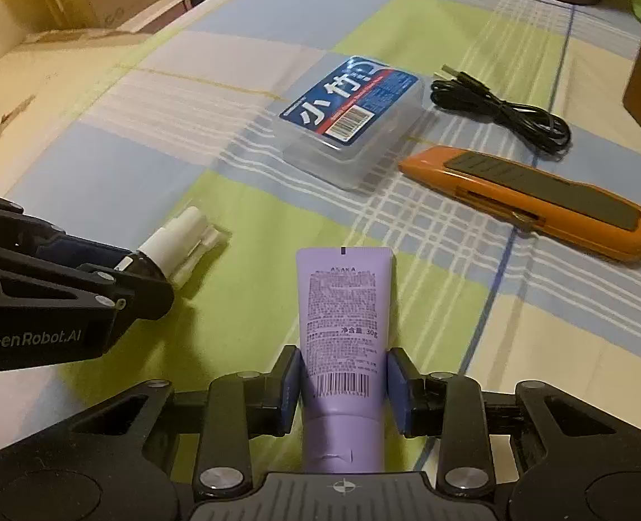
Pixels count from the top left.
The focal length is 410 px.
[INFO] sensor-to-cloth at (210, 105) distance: 0.282 m
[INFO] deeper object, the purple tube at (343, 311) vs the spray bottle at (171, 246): The spray bottle
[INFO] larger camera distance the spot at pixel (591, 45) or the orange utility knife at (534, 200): The spot at pixel (591, 45)
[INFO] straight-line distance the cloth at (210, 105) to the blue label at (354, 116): 0.126 m
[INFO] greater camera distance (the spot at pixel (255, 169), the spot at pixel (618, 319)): The spot at pixel (255, 169)
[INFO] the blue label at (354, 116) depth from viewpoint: 0.211 m
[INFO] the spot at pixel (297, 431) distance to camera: 0.150 m
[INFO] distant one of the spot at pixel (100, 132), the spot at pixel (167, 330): The spot at pixel (100, 132)
